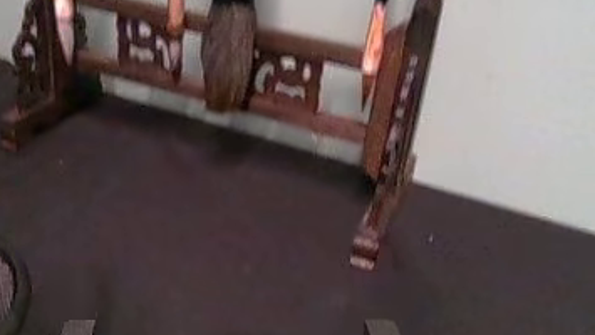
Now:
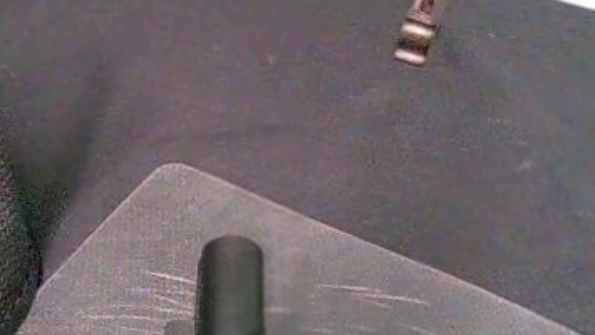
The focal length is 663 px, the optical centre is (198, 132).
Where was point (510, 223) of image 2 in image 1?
out of view
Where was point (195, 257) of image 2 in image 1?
out of view
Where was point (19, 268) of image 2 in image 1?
out of view
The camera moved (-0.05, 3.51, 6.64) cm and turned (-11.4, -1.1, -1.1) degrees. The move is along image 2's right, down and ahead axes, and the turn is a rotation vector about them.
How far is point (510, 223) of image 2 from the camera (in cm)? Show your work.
Same point in image 1: out of view, so can't triangulate
Depth ~ 22.8 cm
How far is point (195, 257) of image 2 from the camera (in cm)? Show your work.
Same point in image 1: out of view, so can't triangulate
Depth ~ 21.4 cm
